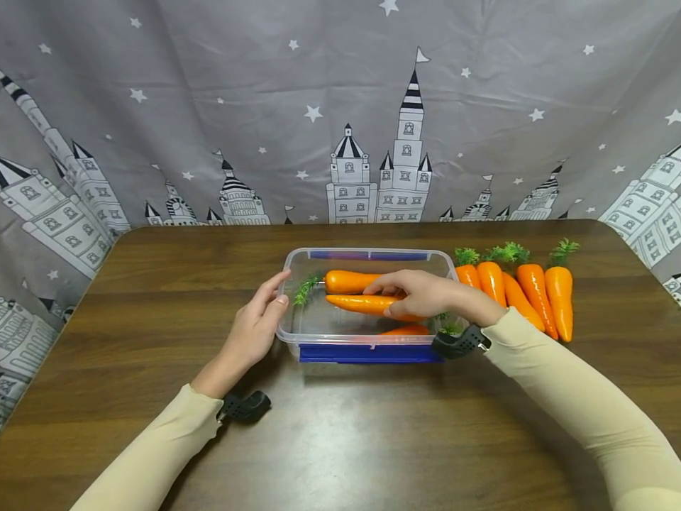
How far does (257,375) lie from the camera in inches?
18.88

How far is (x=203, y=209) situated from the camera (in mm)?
660

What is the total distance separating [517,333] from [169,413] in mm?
385

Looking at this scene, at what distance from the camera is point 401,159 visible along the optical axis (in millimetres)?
585

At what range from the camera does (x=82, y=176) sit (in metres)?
0.626

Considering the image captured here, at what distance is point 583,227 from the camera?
2.297 ft

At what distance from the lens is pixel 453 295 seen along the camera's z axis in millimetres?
398

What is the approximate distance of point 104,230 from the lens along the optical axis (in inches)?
25.93

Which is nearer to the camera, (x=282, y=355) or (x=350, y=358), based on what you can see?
(x=350, y=358)

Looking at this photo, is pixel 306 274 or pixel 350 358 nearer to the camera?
pixel 350 358

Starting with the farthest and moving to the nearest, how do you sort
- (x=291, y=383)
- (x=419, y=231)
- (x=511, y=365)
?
(x=419, y=231) > (x=291, y=383) > (x=511, y=365)

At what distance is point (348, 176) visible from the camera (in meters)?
0.602

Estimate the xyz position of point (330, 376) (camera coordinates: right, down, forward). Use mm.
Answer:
(-14, 188, 479)

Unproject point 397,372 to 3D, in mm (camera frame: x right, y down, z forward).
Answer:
(81, 185, 482)

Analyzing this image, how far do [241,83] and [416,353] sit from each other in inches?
18.59

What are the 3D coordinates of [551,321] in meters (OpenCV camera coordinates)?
(0.330, 0.115, 0.515)

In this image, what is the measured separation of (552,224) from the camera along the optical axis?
2.355 ft

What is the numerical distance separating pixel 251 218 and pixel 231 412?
15.69 inches

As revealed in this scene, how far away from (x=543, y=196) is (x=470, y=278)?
0.265 m

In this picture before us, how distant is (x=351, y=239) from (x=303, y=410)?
34.6 centimetres

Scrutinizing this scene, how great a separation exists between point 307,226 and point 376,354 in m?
0.345

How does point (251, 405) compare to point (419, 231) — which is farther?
point (419, 231)

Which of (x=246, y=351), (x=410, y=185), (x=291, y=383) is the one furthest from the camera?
(x=410, y=185)
